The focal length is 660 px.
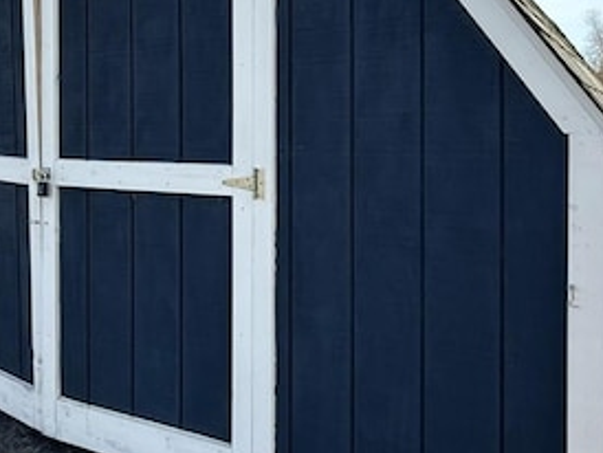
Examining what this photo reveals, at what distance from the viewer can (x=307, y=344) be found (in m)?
2.25

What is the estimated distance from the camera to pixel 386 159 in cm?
199

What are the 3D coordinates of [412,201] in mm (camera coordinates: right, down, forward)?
(334, -84, 1963)

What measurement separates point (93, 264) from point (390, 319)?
1364 mm

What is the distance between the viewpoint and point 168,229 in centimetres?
254

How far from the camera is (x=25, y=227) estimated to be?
3080 mm

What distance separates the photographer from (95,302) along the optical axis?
2840 mm

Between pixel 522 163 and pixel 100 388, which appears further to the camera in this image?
pixel 100 388

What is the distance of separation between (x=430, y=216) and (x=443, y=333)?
34 centimetres

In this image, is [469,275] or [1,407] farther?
[1,407]

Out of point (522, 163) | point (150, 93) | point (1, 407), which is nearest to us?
point (522, 163)

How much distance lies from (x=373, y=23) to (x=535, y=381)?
44.0 inches

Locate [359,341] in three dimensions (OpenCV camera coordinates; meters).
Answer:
(0.19, 0.35, 2.14)

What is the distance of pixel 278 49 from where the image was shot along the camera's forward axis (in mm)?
2146

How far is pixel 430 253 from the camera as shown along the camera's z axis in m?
1.95

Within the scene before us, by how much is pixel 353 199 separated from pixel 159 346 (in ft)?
3.43

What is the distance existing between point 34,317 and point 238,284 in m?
1.22

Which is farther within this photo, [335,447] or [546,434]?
[335,447]

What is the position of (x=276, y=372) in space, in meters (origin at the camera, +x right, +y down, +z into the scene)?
(-0.08, 0.47, 2.33)

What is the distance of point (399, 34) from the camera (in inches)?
75.0

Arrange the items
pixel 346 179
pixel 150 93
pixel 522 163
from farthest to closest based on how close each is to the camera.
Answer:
1. pixel 150 93
2. pixel 346 179
3. pixel 522 163

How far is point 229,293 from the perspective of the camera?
2407mm

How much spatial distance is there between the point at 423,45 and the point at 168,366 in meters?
1.55
